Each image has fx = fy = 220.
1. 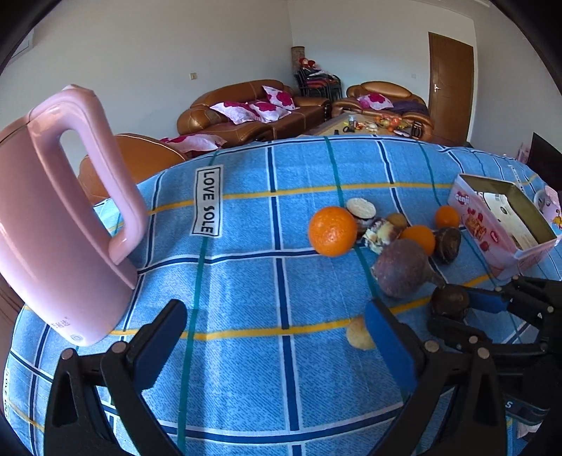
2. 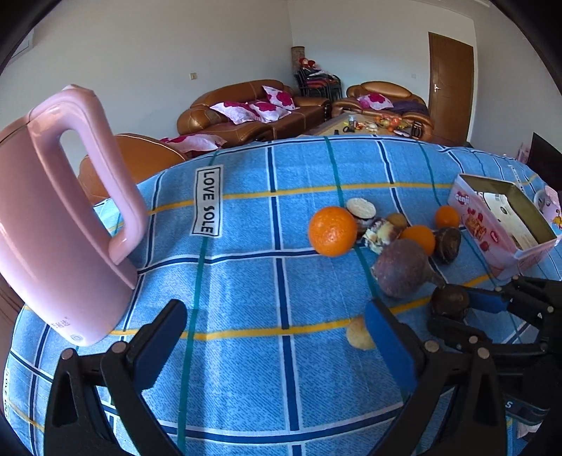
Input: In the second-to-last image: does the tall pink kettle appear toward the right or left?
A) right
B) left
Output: B
